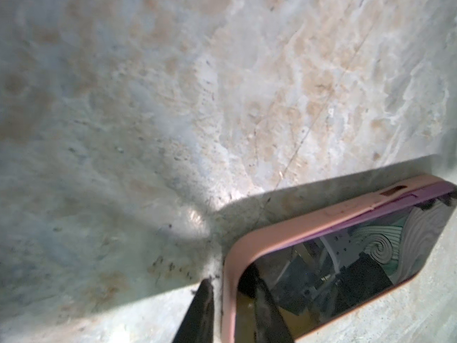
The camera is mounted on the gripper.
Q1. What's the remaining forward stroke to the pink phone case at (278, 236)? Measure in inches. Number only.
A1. 0.4

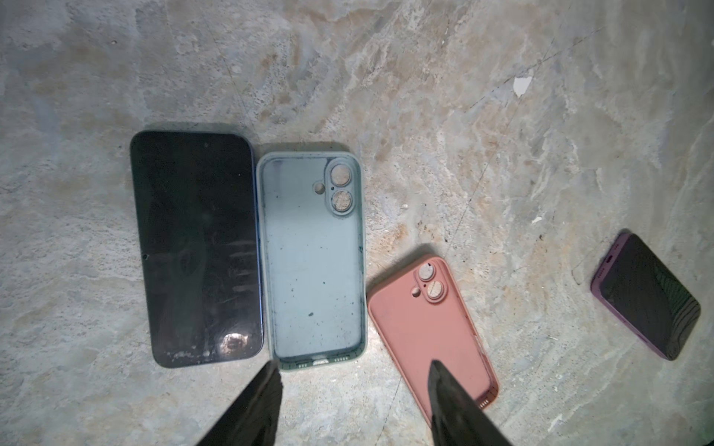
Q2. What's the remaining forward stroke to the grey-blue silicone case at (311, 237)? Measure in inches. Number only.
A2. 4.1

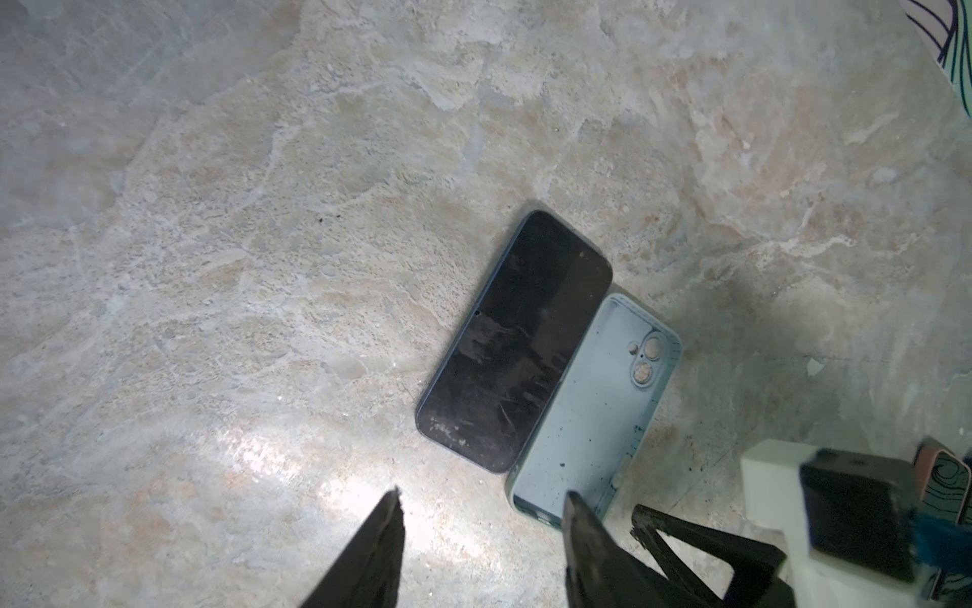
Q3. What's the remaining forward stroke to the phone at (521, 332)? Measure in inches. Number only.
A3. 4.9

